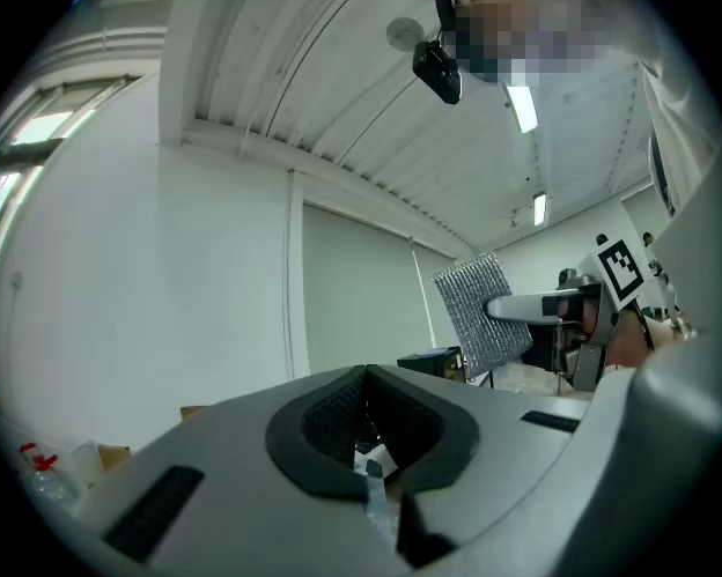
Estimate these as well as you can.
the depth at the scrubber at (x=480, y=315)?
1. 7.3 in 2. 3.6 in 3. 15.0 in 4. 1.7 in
1. 7.3 in

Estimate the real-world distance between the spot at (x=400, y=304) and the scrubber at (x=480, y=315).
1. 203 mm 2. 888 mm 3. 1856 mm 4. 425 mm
3. 1856 mm

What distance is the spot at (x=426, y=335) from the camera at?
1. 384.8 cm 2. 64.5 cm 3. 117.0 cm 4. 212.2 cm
4. 212.2 cm

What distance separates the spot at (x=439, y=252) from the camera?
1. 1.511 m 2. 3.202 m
2. 3.202 m

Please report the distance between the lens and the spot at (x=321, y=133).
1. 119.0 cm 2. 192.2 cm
1. 119.0 cm

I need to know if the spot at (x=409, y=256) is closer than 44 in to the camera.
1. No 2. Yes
1. No

